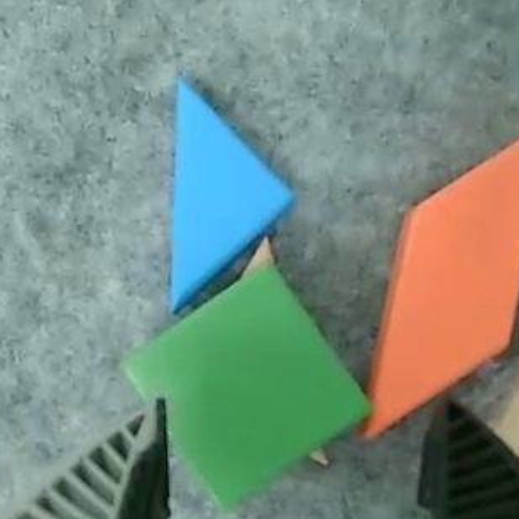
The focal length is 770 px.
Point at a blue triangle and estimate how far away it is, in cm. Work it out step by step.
Position in the image: (218, 191)
Edge pixels: (172, 195), (292, 198)
Span in pixels = √((292 - 172)² + (198 - 195)²) = 120 px
Actual span ≈ 2.2 cm
Distance from the camera = focal length × actual span / span in pixels = 770 × 2.2 / 120 = 14.1 cm
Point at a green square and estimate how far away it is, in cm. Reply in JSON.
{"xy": [245, 384], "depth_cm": 13.3}
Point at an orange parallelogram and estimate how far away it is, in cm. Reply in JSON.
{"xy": [464, 274], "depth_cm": 14.2}
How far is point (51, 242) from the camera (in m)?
0.146
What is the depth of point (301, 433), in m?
0.133
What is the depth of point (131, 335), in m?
0.147
